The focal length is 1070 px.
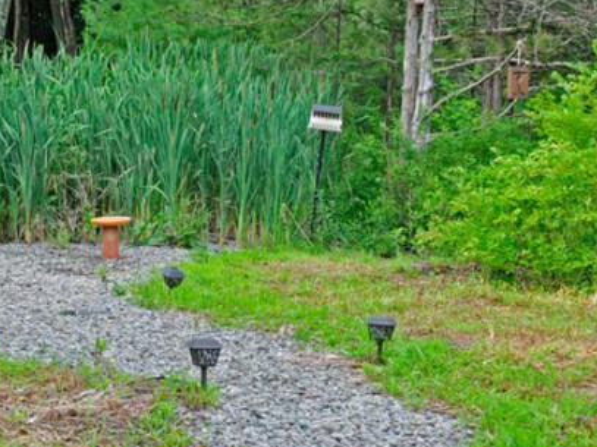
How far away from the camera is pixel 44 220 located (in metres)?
7.70

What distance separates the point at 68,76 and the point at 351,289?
311 centimetres

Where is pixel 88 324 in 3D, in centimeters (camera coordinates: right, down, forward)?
(-108, 52, 546)

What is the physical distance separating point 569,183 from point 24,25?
60.1 feet

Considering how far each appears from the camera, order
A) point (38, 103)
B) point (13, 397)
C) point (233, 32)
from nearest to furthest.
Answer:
point (13, 397)
point (38, 103)
point (233, 32)

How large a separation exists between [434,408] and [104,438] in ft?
4.38

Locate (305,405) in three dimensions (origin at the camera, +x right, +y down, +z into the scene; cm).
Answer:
(3, 73, 432)

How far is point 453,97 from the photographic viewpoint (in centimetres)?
988

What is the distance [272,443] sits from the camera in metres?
3.88

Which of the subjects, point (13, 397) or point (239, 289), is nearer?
point (13, 397)

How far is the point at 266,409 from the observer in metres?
4.24

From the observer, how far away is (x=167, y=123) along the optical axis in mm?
7772

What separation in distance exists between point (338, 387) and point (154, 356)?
90 cm

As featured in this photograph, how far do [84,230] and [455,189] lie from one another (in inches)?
107

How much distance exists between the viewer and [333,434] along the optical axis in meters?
4.00

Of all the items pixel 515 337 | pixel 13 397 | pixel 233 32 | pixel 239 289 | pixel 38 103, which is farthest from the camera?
pixel 233 32

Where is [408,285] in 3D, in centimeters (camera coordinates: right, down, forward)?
(66, 37, 654)

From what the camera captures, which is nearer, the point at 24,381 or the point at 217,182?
the point at 24,381

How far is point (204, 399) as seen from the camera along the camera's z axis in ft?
13.9

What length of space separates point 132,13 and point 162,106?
2956mm

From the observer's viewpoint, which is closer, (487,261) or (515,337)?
(515,337)

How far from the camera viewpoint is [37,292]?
19.9ft

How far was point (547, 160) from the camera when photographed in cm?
646
